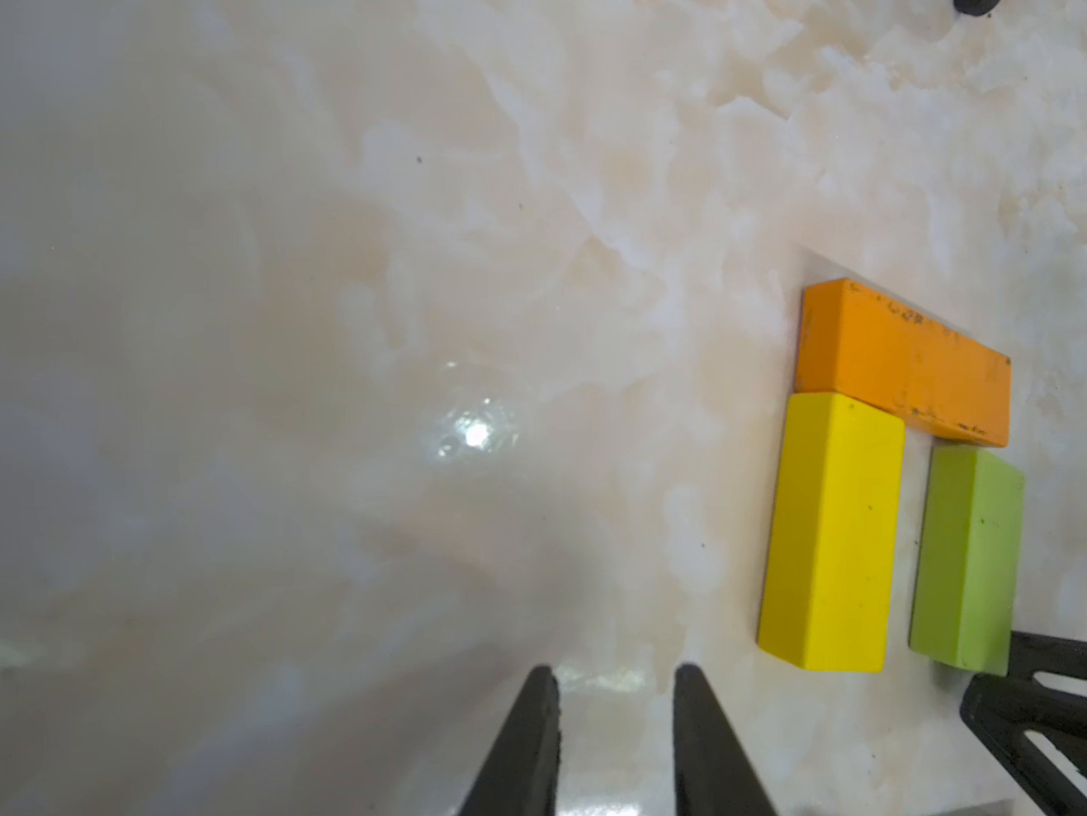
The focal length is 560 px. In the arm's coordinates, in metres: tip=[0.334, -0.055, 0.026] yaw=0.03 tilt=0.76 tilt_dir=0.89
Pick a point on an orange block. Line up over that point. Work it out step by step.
Orange block: at (876, 351)
Where the gripper would land: (573, 665)
Error right in the picture ~ 0.080 m
Error up in the picture ~ 0.063 m
Picture right, in the arm's axes = (cos(yaw), sin(yaw)) = (cos(0.03), sin(0.03)) = (1.000, 0.030)
Picture up, in the arm's axes = (-sin(yaw), cos(yaw)) = (-0.030, 1.000)
Move = error right * picture right + error up * picture up = 0.080 * (1.000, 0.030) + 0.063 * (-0.030, 1.000) = (0.078, 0.065) m
New position = tip + move = (0.334, -0.055) + (0.078, 0.065) = (0.412, 0.010) m
Distance to move = sqrt(0.078**2 + 0.065**2) = 0.102 m
Lined up already (within 0.02 m)? 0.102 >= 0.02, so no
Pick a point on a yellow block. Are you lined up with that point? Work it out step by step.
Yellow block: at (833, 530)
Where the gripper would land: (573, 665)
Error right in the picture ~ 0.061 m
Error up in the picture ~ 0.021 m
Picture right, in the arm's axes = (cos(yaw), sin(yaw)) = (cos(0.03), sin(0.03)) = (1.000, 0.030)
Picture up, in the arm's axes = (-sin(yaw), cos(yaw)) = (-0.030, 1.000)
Move = error right * picture right + error up * picture up = 0.061 * (1.000, 0.030) + 0.021 * (-0.030, 1.000) = (0.060, 0.023) m
New position = tip + move = (0.334, -0.055) + (0.060, 0.023) = (0.394, -0.032) m
Distance to move = sqrt(0.060**2 + 0.023**2) = 0.064 m
Lined up (within 0.02 m)? 0.064 >= 0.02, so no
